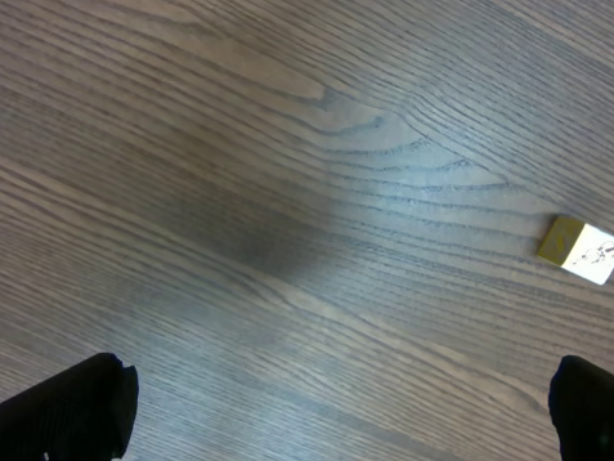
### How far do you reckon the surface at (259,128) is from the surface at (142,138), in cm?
Close to 7.1cm.

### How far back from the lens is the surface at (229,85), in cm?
That's 25.4cm.

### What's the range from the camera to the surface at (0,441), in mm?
I'd estimate 67mm.

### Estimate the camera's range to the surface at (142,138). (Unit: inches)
The depth is 10.2in.

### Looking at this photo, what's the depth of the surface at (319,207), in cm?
I'd say 26.8cm.

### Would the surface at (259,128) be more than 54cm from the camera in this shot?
nope

